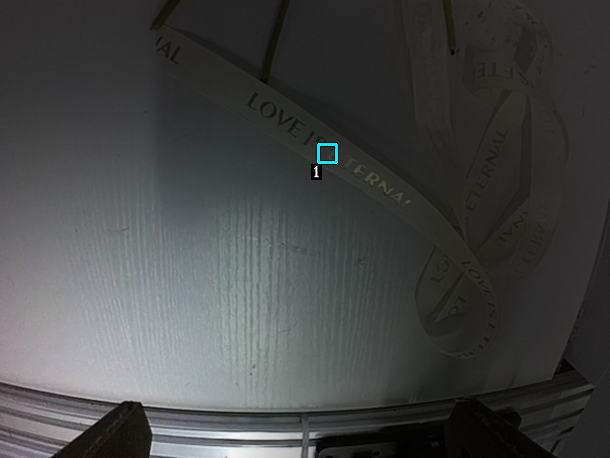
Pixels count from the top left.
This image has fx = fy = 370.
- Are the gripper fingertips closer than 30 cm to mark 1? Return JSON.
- {"result": true}
